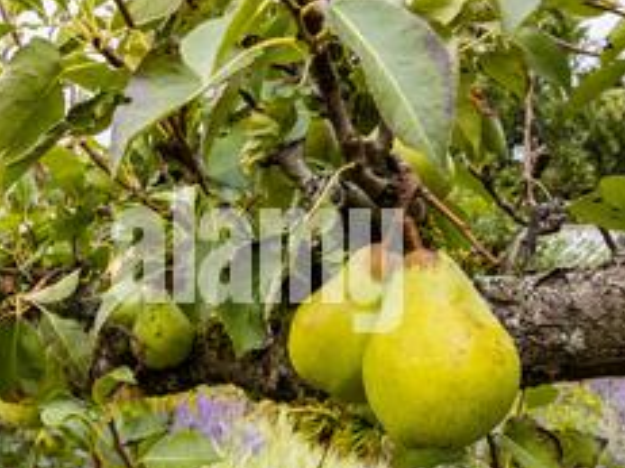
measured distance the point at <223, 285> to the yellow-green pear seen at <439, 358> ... 148 mm.
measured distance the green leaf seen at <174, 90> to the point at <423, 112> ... 100 mm.
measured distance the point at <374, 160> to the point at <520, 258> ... 190 mm.
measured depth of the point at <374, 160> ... 511 mm.
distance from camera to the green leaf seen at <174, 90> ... 412 mm.
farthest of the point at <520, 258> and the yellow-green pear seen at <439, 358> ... The point at <520, 258>.
